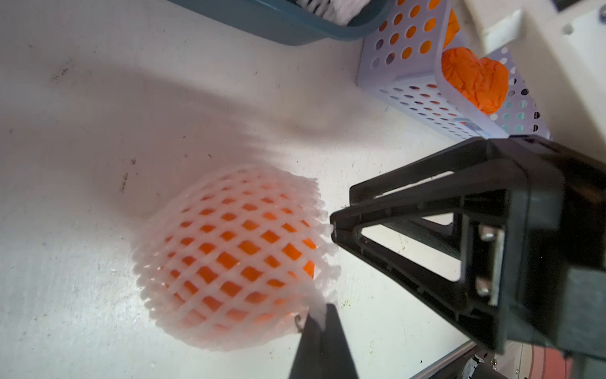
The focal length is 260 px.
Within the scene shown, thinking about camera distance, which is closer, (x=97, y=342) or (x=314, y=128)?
(x=97, y=342)

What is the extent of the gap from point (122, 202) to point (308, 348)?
124 mm

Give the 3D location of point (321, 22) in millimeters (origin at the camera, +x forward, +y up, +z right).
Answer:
(121, 75, 9)

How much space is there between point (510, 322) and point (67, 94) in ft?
0.689

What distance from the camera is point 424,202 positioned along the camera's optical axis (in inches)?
4.39

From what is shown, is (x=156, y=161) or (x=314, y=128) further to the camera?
(x=314, y=128)

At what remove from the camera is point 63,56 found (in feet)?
0.407

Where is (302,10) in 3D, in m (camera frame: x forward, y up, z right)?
(0.115, 0.076, 0.000)

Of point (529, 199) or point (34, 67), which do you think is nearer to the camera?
point (529, 199)

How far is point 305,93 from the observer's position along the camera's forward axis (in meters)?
0.195

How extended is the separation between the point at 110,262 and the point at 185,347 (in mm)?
70

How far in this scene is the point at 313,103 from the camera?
0.657ft

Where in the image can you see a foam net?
(227, 257)

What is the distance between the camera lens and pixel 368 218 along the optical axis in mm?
130

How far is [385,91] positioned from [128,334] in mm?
230

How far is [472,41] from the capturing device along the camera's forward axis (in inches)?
4.23

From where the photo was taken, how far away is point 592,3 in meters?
0.078

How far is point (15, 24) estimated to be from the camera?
115 millimetres
